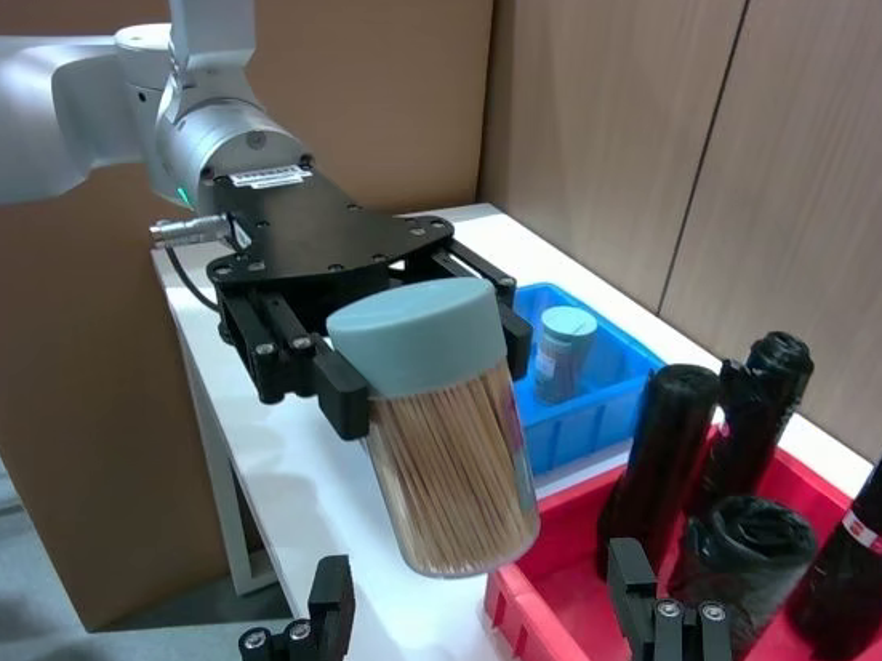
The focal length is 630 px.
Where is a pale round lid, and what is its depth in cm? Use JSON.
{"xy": [421, 336], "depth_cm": 16.1}
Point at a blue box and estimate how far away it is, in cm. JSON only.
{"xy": [567, 431], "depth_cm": 50.1}
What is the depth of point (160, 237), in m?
0.236
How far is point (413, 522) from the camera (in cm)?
18.1
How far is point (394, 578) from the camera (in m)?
0.424
